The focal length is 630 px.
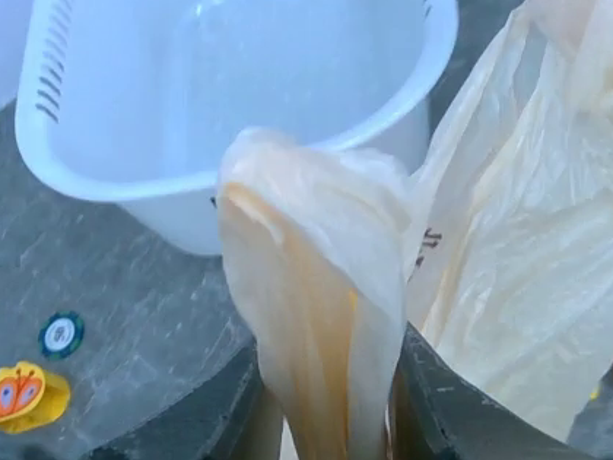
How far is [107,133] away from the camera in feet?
1.600

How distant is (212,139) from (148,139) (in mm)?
55

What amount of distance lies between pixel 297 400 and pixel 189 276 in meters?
0.402

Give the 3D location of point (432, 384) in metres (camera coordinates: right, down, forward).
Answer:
(0.020, 0.025, 0.100)

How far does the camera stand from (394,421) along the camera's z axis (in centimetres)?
12.1

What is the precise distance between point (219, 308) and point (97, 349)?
0.341 feet

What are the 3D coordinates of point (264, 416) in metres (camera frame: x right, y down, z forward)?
(-0.007, 0.030, 0.102)

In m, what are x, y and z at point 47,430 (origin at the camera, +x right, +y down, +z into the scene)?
(-0.194, 0.151, 0.480)

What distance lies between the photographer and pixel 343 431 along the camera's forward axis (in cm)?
11.5

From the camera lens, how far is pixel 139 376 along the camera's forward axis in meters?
0.479

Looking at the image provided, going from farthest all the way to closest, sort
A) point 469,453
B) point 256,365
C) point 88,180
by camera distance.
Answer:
point 88,180 → point 256,365 → point 469,453

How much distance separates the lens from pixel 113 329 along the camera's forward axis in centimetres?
50.6

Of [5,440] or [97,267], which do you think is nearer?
[5,440]

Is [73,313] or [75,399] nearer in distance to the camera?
[75,399]

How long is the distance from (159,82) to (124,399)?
28.5 cm

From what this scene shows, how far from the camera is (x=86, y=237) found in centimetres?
55.7

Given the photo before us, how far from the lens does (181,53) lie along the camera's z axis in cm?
61.7

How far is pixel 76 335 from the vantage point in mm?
509

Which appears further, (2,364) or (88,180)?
(2,364)

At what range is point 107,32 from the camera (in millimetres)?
530

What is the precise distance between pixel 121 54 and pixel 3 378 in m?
0.275

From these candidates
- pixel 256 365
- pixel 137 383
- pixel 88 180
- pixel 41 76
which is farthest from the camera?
pixel 137 383

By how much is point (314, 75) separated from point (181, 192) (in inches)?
9.51
